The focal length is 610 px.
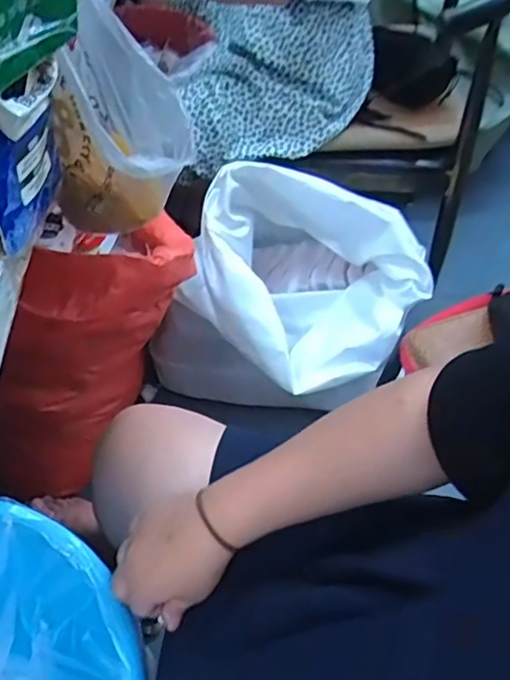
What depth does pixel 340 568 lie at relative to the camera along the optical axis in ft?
1.42

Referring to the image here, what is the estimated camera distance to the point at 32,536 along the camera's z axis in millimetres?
576

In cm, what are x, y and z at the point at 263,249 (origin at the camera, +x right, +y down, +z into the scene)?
(1.6, -17.3, 117.7)

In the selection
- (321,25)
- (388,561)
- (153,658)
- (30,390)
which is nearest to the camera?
(388,561)

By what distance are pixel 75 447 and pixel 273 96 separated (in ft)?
2.33

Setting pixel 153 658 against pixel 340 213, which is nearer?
pixel 153 658

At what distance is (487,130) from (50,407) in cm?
115.8

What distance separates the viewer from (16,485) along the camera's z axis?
1.10 meters

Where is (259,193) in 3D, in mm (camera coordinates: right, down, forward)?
(8, -240, 1006)

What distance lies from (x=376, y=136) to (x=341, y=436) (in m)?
0.80

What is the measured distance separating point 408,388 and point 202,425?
0.28 m

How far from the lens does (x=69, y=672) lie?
1.734 feet

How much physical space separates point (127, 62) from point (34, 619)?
0.54 metres

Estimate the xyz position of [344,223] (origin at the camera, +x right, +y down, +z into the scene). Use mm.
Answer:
(152, -198, 1047)

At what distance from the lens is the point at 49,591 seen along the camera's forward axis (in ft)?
1.90

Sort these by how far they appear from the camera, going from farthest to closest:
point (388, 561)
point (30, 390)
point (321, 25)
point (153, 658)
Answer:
point (321, 25)
point (30, 390)
point (153, 658)
point (388, 561)

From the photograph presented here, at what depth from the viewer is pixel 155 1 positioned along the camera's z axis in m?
1.36

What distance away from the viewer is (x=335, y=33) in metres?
1.07

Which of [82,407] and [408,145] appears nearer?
[82,407]

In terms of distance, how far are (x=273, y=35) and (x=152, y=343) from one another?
59.7 cm

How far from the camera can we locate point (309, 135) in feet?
3.64

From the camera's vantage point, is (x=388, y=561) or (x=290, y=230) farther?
(x=290, y=230)

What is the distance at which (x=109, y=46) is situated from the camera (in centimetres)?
56.8
